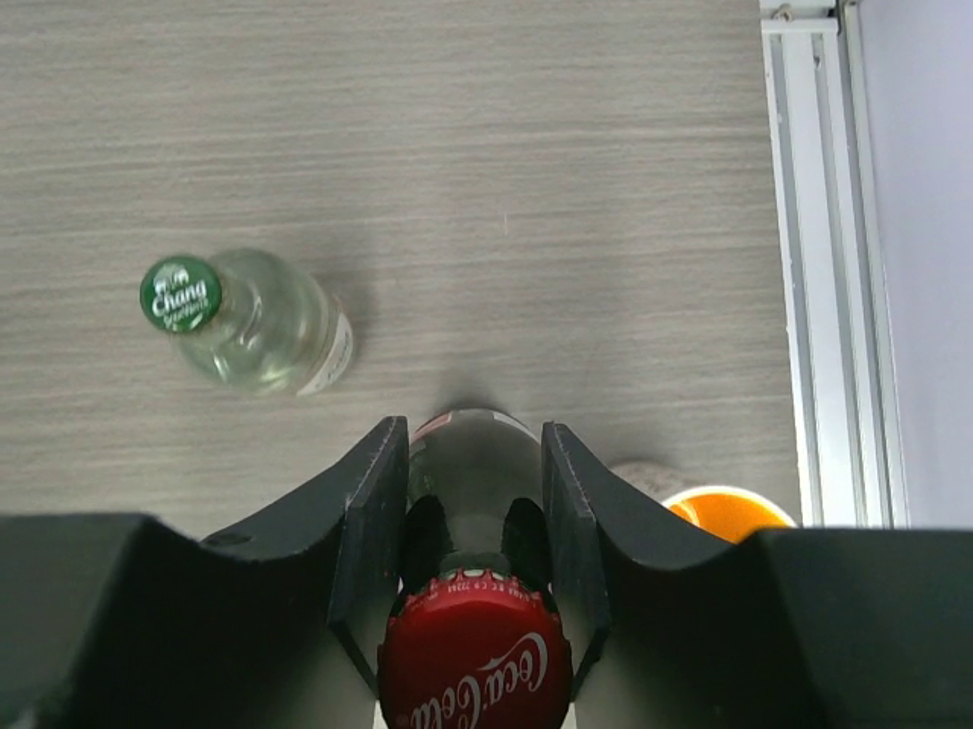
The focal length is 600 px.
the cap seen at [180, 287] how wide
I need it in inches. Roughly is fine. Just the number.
1
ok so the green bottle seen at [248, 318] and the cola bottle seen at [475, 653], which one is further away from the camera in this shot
green bottle
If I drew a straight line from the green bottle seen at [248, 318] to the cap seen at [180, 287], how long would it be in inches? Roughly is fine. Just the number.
1
